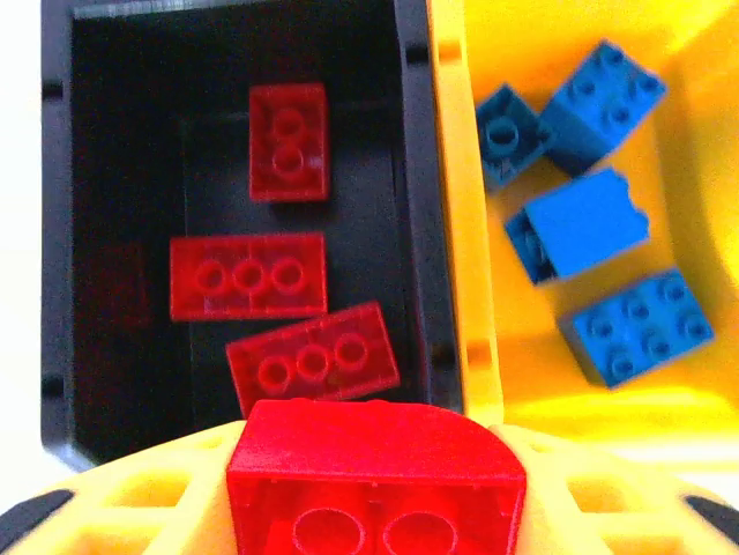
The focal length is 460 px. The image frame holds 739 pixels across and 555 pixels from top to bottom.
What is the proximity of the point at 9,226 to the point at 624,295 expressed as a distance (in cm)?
27.9

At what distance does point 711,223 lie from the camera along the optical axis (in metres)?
0.176

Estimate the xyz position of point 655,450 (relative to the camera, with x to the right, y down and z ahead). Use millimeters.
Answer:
(102, 62, 161)

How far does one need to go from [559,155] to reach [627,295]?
6.5cm

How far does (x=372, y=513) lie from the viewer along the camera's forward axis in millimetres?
72

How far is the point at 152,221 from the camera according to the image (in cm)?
18.0

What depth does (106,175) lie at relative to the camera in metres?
0.153

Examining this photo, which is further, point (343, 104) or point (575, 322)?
point (343, 104)

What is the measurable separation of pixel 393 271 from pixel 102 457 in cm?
12.8

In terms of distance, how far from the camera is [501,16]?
15.4 centimetres

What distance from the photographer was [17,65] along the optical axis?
8.81 inches

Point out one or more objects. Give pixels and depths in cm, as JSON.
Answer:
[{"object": "black bin", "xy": [410, 231], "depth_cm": 13.3}, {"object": "orange bin", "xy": [462, 266], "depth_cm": 12.8}, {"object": "red brick", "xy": [375, 480], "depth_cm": 6.7}]

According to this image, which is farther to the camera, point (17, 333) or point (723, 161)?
point (17, 333)

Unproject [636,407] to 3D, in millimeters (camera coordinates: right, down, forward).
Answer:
(111, 54, 187)

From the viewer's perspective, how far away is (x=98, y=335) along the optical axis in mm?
142

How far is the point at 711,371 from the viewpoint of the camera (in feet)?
0.600

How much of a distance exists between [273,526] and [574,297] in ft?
0.548

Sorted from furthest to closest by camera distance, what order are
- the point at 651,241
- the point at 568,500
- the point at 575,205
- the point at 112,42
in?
the point at 651,241, the point at 575,205, the point at 112,42, the point at 568,500
